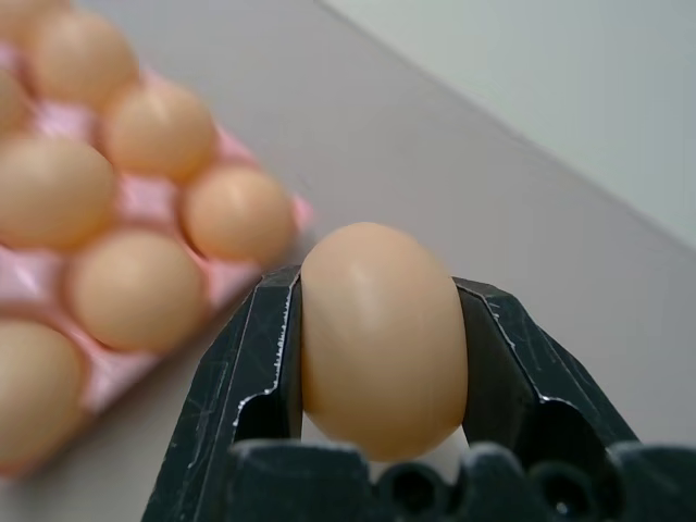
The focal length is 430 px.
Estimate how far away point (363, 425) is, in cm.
7.5
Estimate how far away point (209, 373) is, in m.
0.06
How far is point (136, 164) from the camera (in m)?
0.17
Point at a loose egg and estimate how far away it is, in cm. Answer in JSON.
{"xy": [380, 338], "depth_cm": 7.4}
